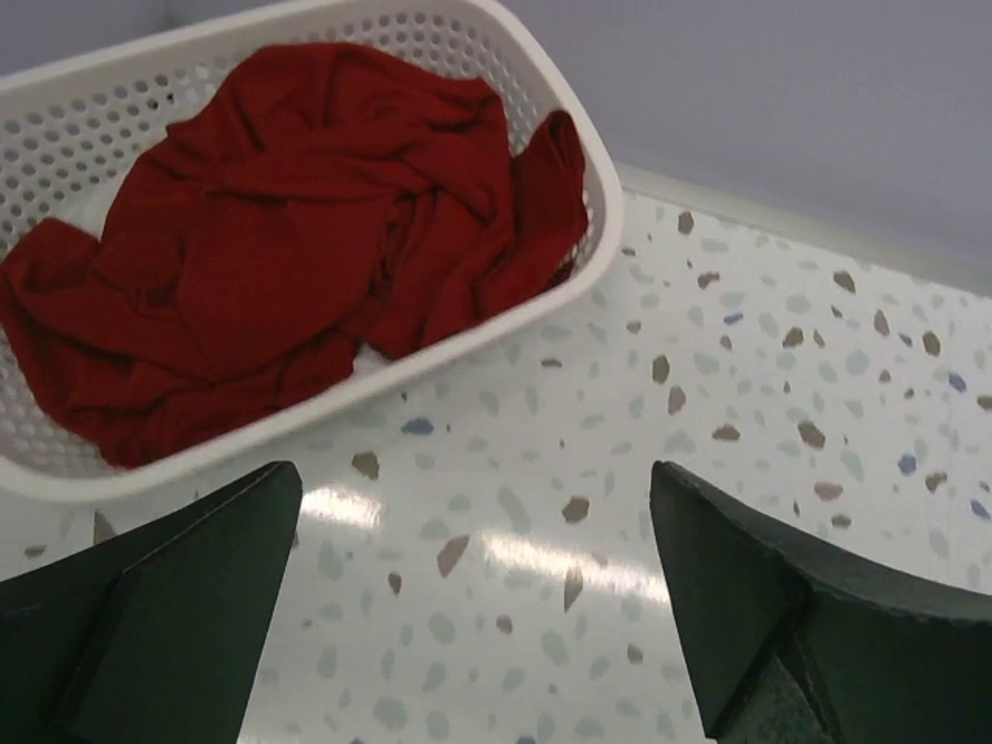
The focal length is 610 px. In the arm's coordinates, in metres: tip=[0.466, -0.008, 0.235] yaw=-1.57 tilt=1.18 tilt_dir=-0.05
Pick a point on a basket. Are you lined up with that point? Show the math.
Basket: pixel (78, 117)
Going straight down, the gripper lands at: (445, 541)
Error right in the picture ≈ -0.218 m
Error up in the picture ≈ 0.228 m
Picture right, in the arm's axes = (cos(yaw), sin(yaw)) = (cos(-1.57), sin(-1.57)) = (0.001, -1.000)
Picture up, in the arm's axes = (-sin(yaw), cos(yaw)) = (1.000, 0.001)
Move = error right * picture right + error up * picture up = -0.218 * (0.001, -1.000) + 0.228 * (1.000, 0.001) = (0.228, 0.218) m
New position = tip + move = (0.466, -0.008) + (0.228, 0.218) = (0.694, 0.210) m
Distance to move = sqrt(0.228^2 + 0.218^2) = 0.315 m
Lined up (within 0.02 m)? 0.315 >= 0.02, so no
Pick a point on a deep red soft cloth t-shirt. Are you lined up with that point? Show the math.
Deep red soft cloth t-shirt: pixel (343, 205)
Going straight down, the gripper lands at: (445, 541)
Error right in the picture ≈ -0.066 m
Error up in the picture ≈ 0.180 m
Picture right, in the arm's axes = (cos(yaw), sin(yaw)) = (cos(-1.57), sin(-1.57)) = (0.001, -1.000)
Picture up, in the arm's axes = (-sin(yaw), cos(yaw)) = (1.000, 0.001)
Move = error right * picture right + error up * picture up = -0.066 * (0.001, -1.000) + 0.180 * (1.000, 0.001) = (0.180, 0.066) m
New position = tip + move = (0.466, -0.008) + (0.180, 0.066) = (0.646, 0.058) m
Distance to move = sqrt(0.180^2 + 0.066^2) = 0.192 m
Lined up (within 0.02 m)? 0.192 >= 0.02, so no
